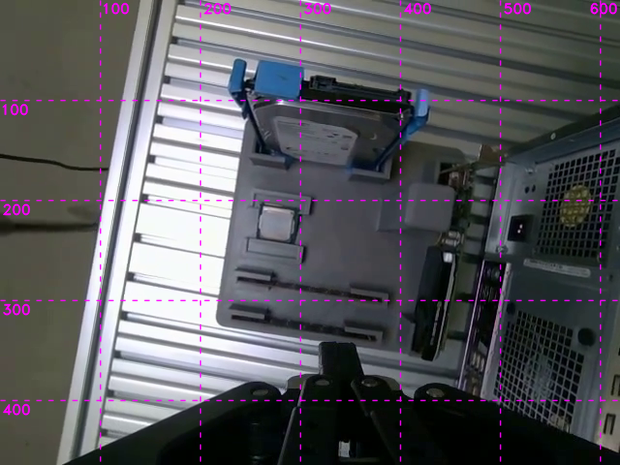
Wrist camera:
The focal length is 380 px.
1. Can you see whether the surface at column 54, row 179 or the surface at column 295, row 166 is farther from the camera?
The surface at column 54, row 179
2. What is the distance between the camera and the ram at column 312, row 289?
37.0 cm
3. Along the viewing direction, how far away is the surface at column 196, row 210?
37.6 cm
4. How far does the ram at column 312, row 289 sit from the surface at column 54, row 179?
111.4 cm
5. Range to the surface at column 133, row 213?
37.6 cm
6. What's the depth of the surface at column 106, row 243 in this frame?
37.4 cm
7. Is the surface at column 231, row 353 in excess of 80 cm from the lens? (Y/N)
N
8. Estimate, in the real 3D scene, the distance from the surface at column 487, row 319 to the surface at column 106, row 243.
36.8 cm
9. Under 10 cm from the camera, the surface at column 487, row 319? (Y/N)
N
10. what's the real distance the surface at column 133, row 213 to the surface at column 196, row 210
6.2 cm
